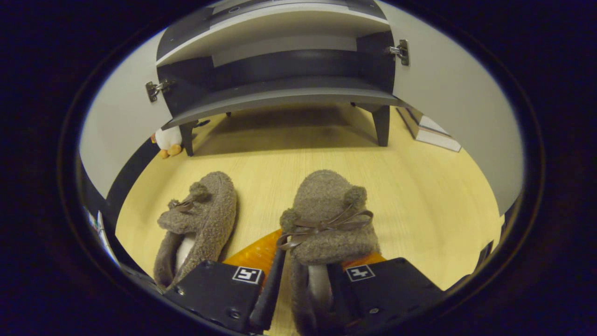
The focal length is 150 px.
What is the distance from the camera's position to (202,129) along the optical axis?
1.434 ft

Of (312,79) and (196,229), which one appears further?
(312,79)

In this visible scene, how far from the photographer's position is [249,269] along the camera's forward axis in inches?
2.55

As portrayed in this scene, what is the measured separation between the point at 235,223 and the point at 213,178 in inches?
3.08

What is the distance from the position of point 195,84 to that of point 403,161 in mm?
565

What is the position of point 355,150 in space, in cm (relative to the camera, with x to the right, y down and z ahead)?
(11.2, -4.7, 27.9)

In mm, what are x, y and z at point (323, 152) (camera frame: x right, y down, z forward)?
(46, -40, 281)

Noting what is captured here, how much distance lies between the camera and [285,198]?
213mm

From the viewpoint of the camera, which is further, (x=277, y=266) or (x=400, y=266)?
(x=277, y=266)

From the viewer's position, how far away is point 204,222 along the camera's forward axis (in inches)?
4.83

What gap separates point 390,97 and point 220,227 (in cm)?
32.1

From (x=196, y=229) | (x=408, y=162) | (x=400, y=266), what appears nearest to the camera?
(x=400, y=266)

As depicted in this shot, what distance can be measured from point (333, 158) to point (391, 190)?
0.399ft

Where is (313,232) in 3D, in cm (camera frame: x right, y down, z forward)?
(1.0, 5.0, 9.9)

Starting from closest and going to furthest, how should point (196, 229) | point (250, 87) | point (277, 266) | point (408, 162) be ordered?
point (277, 266), point (196, 229), point (408, 162), point (250, 87)

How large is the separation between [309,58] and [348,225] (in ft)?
1.606

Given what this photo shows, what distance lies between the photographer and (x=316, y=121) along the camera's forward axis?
0.378 metres

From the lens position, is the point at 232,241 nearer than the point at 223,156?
Yes

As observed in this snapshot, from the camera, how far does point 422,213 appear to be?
0.527ft

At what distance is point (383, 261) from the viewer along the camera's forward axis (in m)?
0.063

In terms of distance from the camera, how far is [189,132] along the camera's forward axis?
278 mm

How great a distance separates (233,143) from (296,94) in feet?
0.711

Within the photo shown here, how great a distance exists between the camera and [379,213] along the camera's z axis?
178mm
